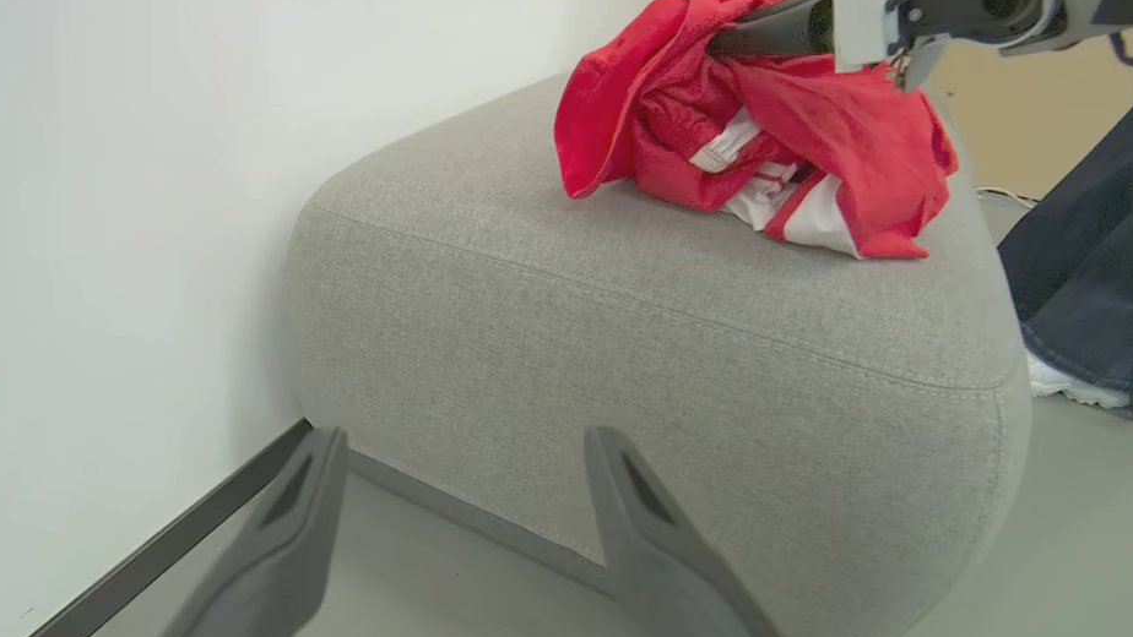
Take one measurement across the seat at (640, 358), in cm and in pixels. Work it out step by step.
Actual size ≈ 51.6 cm
Edge pixels: (281, 286), (1029, 436)
Size in the image = √((1029 - 281)² + (436 - 286)²) = 763 px
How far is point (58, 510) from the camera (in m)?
0.452
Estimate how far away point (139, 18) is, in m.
0.374
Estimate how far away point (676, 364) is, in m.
0.358
